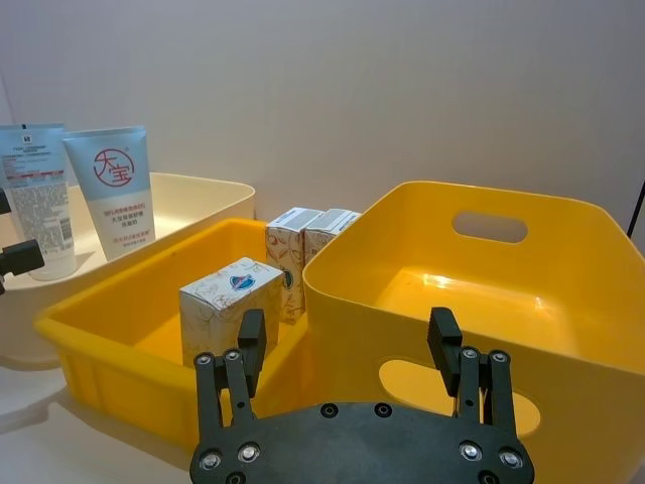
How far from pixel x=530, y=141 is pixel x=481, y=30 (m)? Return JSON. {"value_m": 0.126}
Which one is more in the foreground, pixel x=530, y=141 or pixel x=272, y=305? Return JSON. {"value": "pixel x=272, y=305"}
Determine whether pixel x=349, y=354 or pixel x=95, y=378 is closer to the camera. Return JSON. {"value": "pixel x=349, y=354"}
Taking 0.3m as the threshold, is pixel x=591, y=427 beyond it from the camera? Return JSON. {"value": false}
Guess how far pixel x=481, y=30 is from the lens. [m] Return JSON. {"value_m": 0.403}
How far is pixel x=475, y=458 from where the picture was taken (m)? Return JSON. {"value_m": 0.101}
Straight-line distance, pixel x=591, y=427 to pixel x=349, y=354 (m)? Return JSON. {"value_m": 0.117}
